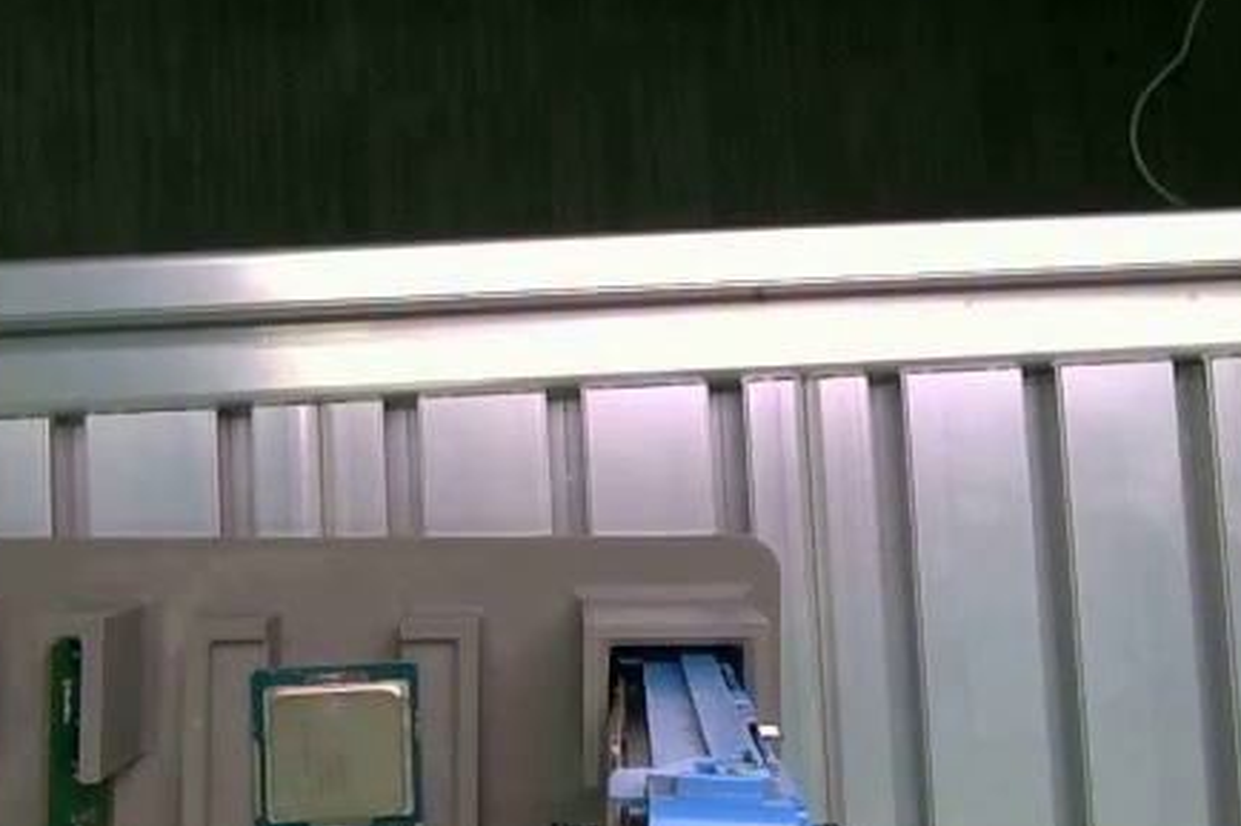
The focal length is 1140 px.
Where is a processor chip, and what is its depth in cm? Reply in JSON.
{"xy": [335, 724], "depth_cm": 24.8}
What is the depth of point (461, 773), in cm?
25.3
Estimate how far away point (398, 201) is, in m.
1.097
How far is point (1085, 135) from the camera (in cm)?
115.0
